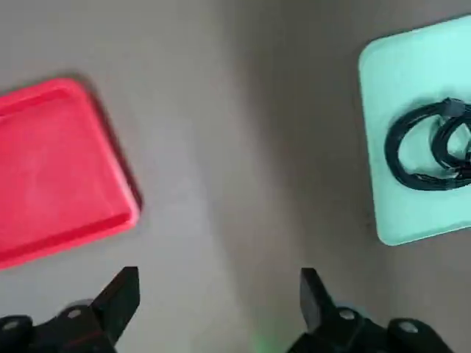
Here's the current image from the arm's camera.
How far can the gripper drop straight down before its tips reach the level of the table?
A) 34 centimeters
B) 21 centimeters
A
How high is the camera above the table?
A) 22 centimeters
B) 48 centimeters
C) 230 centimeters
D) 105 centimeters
B
